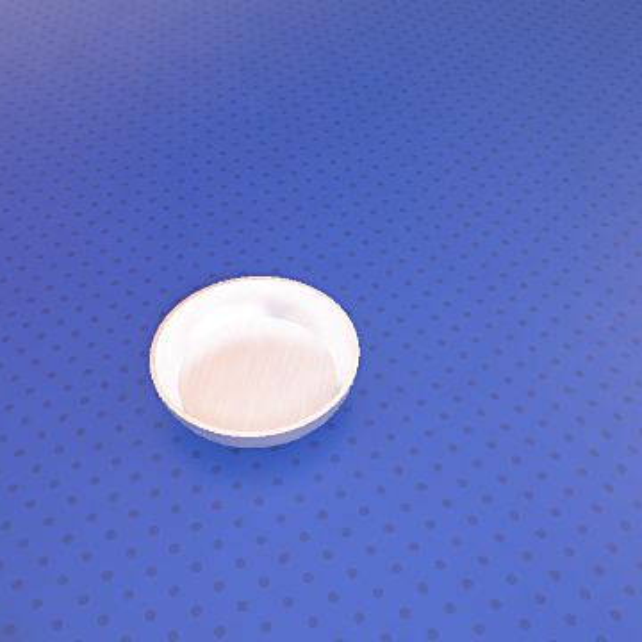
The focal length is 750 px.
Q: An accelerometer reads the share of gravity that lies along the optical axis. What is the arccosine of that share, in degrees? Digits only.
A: 42
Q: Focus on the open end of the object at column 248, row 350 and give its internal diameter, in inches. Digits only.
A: 2.6
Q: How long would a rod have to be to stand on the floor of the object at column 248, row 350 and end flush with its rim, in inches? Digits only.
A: 0.6
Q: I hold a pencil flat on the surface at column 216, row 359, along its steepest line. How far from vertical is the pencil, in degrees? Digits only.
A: 90
